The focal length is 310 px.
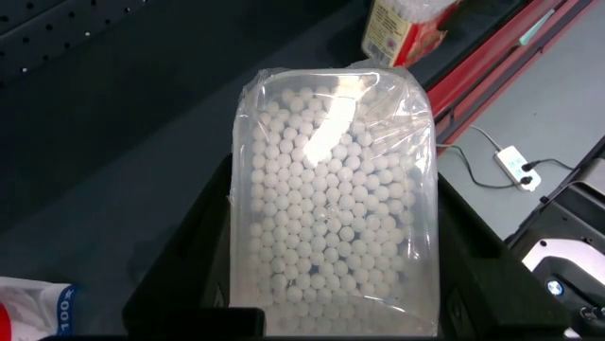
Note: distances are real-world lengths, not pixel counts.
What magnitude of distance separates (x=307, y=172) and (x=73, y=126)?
12.57 inches

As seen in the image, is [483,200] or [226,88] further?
[483,200]

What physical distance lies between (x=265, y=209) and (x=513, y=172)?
140.9 cm

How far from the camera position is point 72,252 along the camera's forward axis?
274 millimetres

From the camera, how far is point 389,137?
109 millimetres

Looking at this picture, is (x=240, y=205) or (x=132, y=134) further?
(x=132, y=134)

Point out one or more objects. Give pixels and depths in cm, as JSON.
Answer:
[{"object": "power strip", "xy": [517, 165], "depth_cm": 122.9}]

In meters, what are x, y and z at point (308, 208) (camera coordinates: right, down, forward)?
(0.004, 0.011, 0.108)

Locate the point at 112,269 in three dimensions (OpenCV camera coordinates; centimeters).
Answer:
(-16.1, 8.0, 26.8)

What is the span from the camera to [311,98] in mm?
112

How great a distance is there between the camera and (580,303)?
35.8cm

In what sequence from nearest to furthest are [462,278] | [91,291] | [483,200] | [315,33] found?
[462,278] < [91,291] < [315,33] < [483,200]

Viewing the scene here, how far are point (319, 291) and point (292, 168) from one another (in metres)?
0.043

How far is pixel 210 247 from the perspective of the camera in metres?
0.091

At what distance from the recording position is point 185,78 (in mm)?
339

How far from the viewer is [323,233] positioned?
0.107 m

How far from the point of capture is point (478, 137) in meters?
1.298
